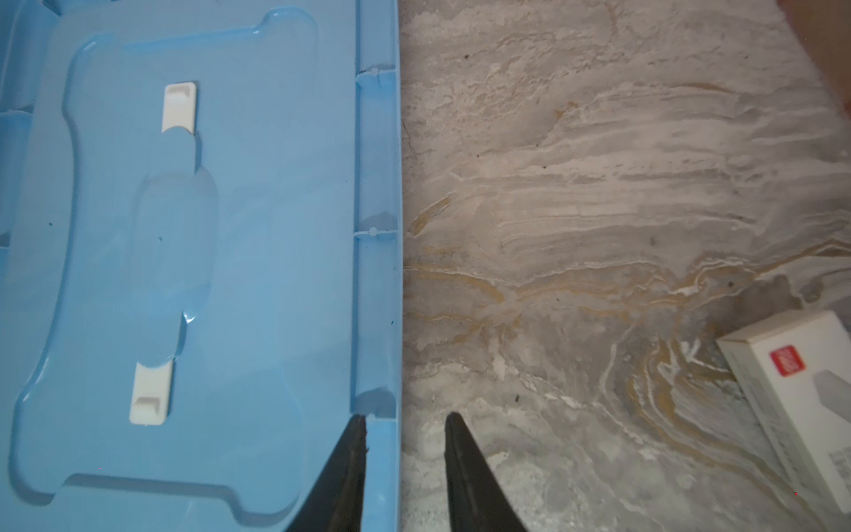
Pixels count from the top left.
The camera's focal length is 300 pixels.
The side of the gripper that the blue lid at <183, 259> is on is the left.
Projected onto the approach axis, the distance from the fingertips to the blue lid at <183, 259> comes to 76 millimeters.
